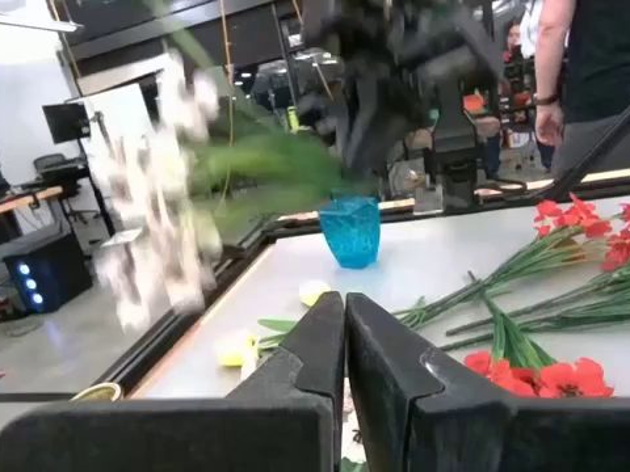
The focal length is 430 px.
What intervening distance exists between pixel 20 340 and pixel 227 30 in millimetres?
3755

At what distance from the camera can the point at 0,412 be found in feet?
6.612

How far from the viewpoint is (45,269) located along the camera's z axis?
305.8 centimetres

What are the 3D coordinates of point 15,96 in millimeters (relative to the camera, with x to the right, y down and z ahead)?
(-3073, -1434, 4243)

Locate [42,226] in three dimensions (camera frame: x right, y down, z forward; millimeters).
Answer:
(-2279, -83, 3471)

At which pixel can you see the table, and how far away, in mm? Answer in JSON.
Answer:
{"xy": [457, 256], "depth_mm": 582}

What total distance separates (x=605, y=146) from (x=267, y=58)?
15.517ft

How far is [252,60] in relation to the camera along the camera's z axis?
16.044 feet

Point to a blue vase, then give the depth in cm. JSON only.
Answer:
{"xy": [349, 231], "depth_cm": 60.7}

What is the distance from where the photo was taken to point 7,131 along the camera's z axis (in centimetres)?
410.6

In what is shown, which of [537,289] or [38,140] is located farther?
[38,140]

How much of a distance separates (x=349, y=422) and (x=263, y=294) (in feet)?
0.980

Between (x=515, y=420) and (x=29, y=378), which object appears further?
(x=29, y=378)

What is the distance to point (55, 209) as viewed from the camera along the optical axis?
135.11 inches

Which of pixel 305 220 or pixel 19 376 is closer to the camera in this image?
pixel 305 220

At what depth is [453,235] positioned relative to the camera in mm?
656

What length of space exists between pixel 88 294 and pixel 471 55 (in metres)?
3.687

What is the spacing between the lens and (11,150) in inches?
162.41

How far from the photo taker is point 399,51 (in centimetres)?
30.2
